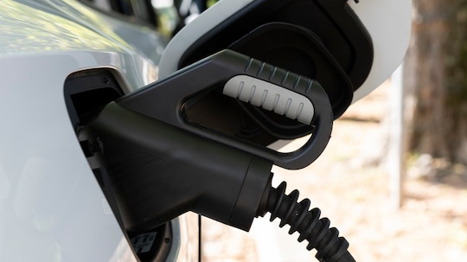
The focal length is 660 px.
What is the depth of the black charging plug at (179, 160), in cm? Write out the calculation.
Endpoints: (90, 126), (264, 193)
Actual size ≈ 31.8 cm
Size in pixels = sqrt((264 - 90)^2 + (193 - 126)^2) = 186 px
Depth = focal length * actual size / size in pixels = 660 * 31.8 / 186 = 112.8 cm
